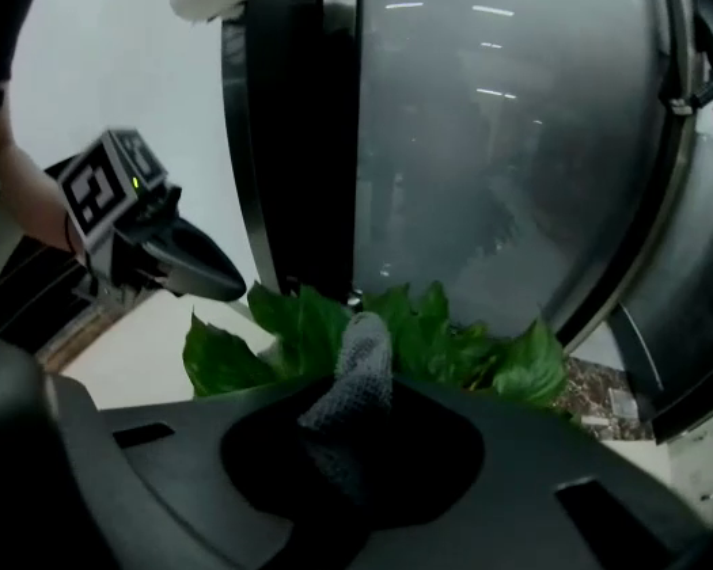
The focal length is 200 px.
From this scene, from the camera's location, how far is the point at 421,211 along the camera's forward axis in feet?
1.508

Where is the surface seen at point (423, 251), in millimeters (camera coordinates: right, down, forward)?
(180, -88, 530)

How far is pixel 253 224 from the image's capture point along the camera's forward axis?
1.362ft

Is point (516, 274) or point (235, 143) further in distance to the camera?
point (516, 274)

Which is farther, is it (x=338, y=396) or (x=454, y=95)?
(x=454, y=95)

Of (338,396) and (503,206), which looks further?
(503,206)

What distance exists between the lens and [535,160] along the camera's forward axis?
0.269 meters

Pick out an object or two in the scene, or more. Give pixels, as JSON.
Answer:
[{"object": "grey knitted cloth", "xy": [357, 360]}]

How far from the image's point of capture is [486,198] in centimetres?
36.8

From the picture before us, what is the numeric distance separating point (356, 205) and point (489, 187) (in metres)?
0.332

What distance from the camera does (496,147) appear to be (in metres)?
0.293

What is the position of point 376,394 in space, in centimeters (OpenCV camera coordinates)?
(0.8, 4.6, 8.2)

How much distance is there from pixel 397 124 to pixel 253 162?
305mm

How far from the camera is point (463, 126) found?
11.74 inches

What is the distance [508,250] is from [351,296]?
533 millimetres

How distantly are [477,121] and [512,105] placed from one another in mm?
75

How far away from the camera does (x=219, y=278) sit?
0.561 feet

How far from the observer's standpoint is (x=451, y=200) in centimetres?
40.8
